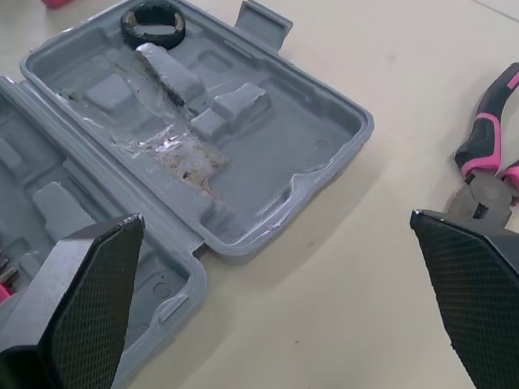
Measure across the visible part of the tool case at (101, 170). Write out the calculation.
Physical size ≈ 20.6 cm
Edges: (10, 261), (264, 8)
Apparent size = sqrt((264 - 10)^2 + (261 - 8)^2) = 359 px
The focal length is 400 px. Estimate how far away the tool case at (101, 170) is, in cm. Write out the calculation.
Depth = focal length * physical size / apparent size = 400 * 20.6 / 359 = 23.0 cm
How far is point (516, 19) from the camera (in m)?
0.32
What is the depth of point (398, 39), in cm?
30.3
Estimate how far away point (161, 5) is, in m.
0.29
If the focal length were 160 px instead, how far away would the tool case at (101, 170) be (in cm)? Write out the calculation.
Depth = focal length * physical size / apparent size = 160 * 20.6 / 359 = 9.2 cm
